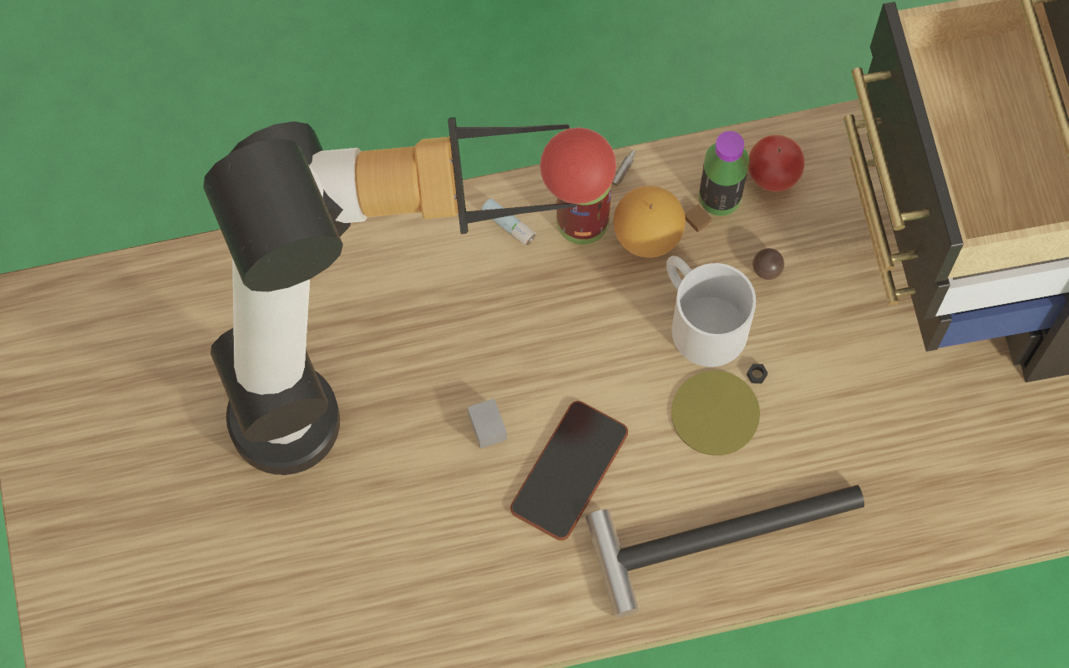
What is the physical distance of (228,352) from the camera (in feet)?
7.06

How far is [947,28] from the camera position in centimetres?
208.5

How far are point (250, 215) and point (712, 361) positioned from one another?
0.69m

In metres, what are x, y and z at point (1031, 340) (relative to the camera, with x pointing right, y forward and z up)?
(0.519, 2.252, -0.007)

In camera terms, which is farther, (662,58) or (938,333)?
(662,58)

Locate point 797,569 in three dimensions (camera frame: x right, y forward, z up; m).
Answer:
(0.275, 2.260, -0.246)

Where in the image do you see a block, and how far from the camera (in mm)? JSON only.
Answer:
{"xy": [697, 218], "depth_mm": 2388}

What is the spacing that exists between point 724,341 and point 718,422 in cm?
9.7

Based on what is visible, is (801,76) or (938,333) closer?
(938,333)

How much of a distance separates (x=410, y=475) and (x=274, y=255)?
55.1 cm

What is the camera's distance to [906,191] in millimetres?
2096

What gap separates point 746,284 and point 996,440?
12.56 inches

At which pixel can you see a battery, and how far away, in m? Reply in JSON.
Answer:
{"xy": [512, 225], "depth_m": 2.378}

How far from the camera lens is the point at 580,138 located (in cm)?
198.5

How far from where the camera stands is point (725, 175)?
2.31 metres

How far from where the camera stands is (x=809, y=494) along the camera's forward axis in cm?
228.8

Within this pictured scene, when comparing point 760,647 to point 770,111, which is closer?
point 760,647

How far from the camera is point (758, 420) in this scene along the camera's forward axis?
2.31 meters

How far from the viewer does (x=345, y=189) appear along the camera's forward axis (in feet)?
6.59
